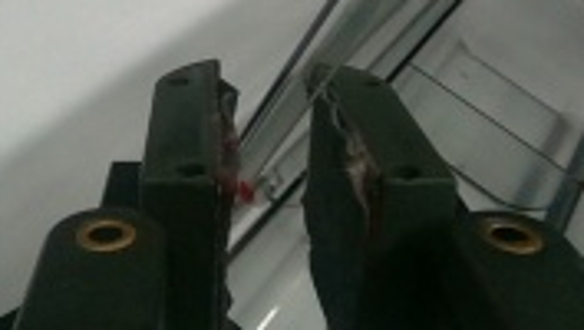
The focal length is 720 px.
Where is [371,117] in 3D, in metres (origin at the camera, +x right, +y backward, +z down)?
(0.009, -0.090, -0.006)

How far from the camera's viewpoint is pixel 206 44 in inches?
9.41

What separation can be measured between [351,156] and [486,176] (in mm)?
169

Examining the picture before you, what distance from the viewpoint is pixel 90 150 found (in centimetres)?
19.8

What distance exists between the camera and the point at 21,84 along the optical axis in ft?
0.67

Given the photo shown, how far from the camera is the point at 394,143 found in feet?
0.27

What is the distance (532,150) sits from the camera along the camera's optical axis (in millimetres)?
258

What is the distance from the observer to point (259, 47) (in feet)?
0.81

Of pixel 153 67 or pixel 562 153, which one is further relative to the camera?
pixel 562 153

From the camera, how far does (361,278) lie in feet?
0.26

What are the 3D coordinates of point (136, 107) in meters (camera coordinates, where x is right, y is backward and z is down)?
(-0.047, -0.213, -0.018)

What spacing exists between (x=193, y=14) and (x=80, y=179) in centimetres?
8.2

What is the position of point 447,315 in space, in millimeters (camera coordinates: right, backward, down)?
(15, -74, 15)

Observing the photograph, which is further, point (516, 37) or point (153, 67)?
point (516, 37)

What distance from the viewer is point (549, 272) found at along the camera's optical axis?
0.07 m

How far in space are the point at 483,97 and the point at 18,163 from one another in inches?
6.56

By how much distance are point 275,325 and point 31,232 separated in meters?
0.07

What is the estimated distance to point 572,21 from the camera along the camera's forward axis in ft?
0.84
